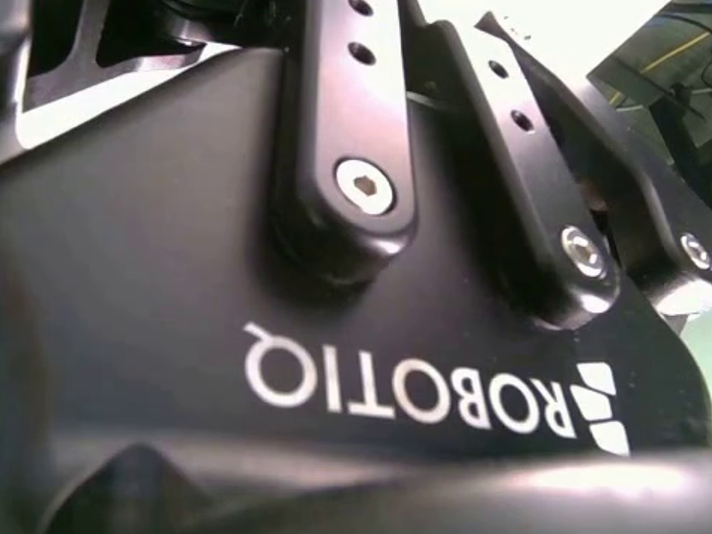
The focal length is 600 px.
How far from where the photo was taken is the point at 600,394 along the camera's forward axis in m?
0.082

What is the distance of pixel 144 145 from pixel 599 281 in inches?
2.45

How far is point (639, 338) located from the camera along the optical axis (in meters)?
0.093

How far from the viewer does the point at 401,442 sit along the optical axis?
63mm

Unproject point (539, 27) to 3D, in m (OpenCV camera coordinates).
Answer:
(0.070, -0.092, 0.225)

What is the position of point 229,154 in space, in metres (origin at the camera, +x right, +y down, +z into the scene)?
(-0.016, -0.014, 0.074)

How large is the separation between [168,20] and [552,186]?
0.272ft

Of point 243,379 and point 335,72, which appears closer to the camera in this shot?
point 243,379

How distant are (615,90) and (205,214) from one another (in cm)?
136.4

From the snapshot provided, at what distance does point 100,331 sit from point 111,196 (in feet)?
0.053

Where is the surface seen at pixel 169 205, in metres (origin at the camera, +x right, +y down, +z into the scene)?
(-0.021, -0.007, 0.065)

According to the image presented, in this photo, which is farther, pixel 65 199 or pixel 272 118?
pixel 272 118

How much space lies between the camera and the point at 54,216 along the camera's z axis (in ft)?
0.191

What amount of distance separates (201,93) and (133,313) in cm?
3.5

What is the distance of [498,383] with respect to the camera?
0.242 ft

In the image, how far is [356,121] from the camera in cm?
7.8

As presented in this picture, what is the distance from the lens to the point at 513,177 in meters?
0.088

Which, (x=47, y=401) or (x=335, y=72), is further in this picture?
(x=335, y=72)

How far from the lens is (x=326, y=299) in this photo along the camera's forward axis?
0.223 feet

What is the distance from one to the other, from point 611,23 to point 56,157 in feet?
0.716

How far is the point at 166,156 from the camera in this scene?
0.226ft
